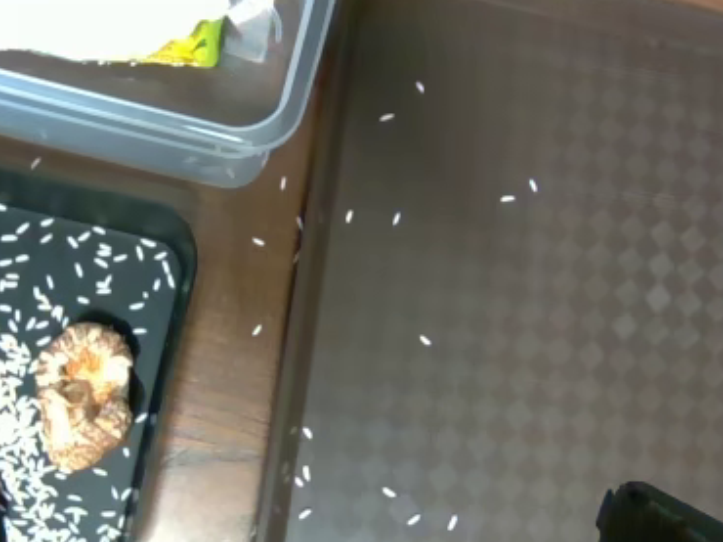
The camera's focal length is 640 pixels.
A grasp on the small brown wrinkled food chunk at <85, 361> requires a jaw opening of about 3.7 centimeters.
